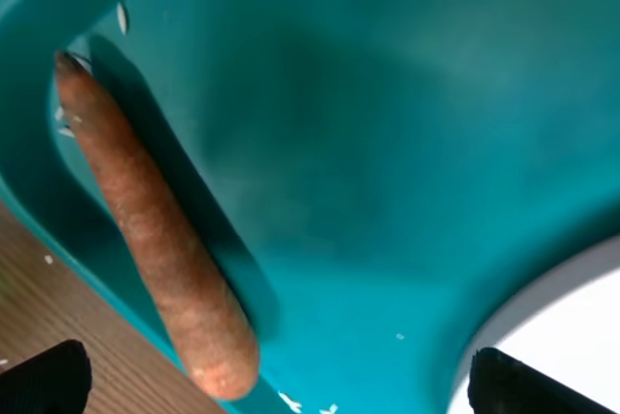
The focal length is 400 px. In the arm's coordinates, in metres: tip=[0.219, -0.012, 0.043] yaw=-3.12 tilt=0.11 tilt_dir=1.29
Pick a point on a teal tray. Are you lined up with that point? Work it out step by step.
Teal tray: pixel (406, 146)
Spot straight below the gripper: (284, 237)
Error right in the picture ~ 0.036 m
Error up in the picture ~ 0.036 m
Picture right, in the arm's axes = (cos(yaw), sin(yaw)) = (cos(-3.12), sin(-3.12)) = (-1.000, -0.022)
Picture up, in the arm's axes = (-sin(yaw), cos(yaw)) = (0.022, -1.000)
Move = error right * picture right + error up * picture up = 0.036 * (-1.000, -0.022) + 0.036 * (0.022, -1.000) = (-0.035, -0.037) m
Goal = tip + move = (0.219, -0.012) + (-0.035, -0.037) = (0.184, -0.049) m
Length of the move = sqrt((-0.035)**2 + (-0.037)**2) = 0.051 m
Lined up (within 0.02 m)? 0.051 >= 0.02, so no
